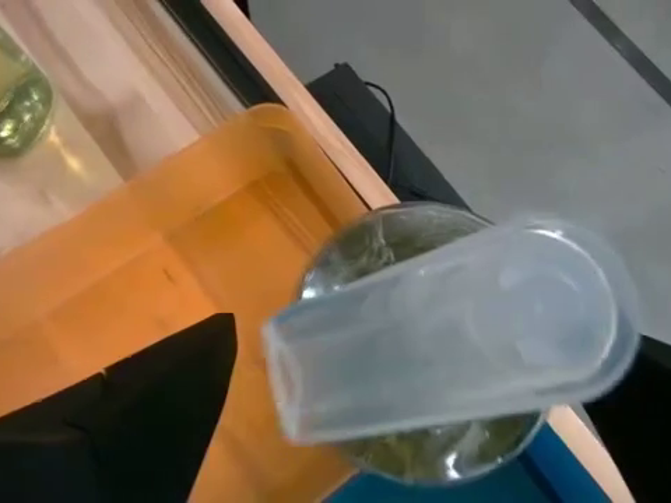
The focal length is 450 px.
> What's nearer the camera in this picture, the spot at pixel (580, 171) or the spot at pixel (87, 218)?
The spot at pixel (87, 218).
> What's the depth to the spot at pixel (161, 104)? Round it.
32cm.
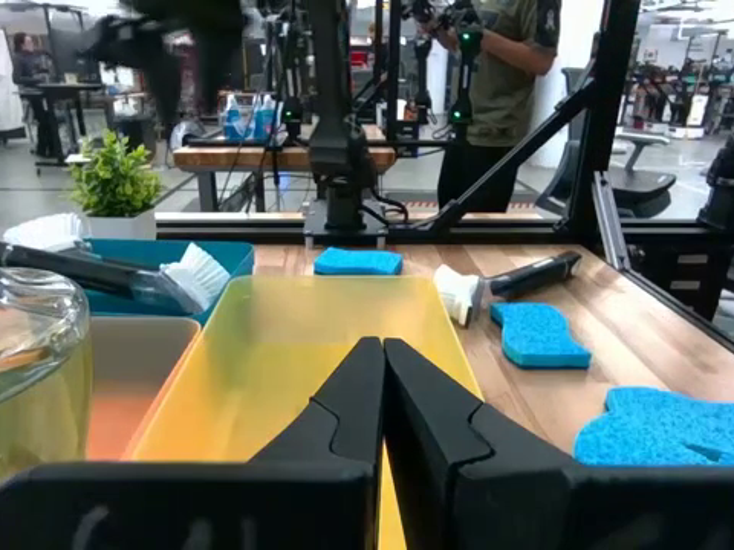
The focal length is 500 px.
> What's nearer the camera in this picture, the spot at pixel (705, 443) or the spot at pixel (425, 339)?
The spot at pixel (705, 443).
> What's the depth to the spot at pixel (222, 48)? Round it.
37cm.
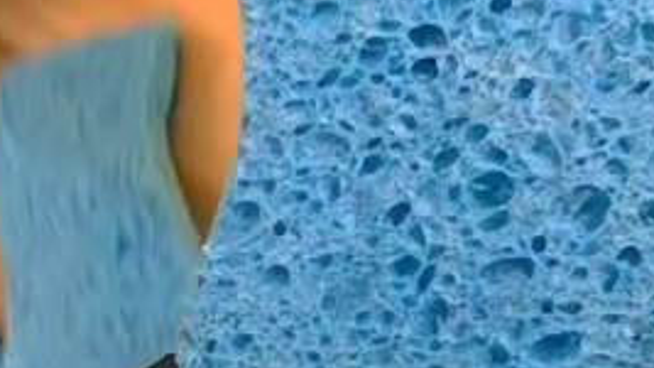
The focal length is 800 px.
> What's nearer the camera in this picture, the spot at pixel (79, 229) or the spot at pixel (633, 236)?
The spot at pixel (633, 236).
> What's the depth to the spot at pixel (469, 231)? Round it.
9cm.
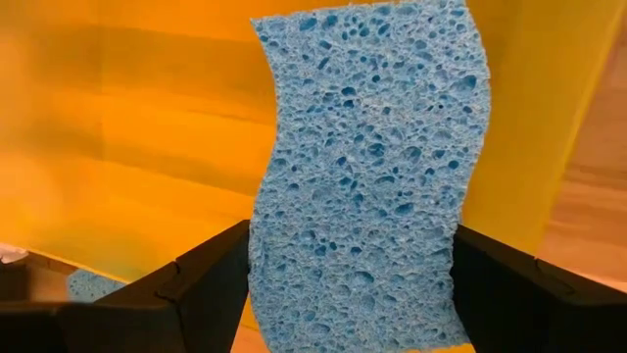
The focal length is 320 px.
> What's nearer the camera in this picture, the spot at pixel (413, 188) or the spot at pixel (540, 243)?
The spot at pixel (413, 188).
> What's the depth to the spot at pixel (235, 274)? Round it.
8cm.
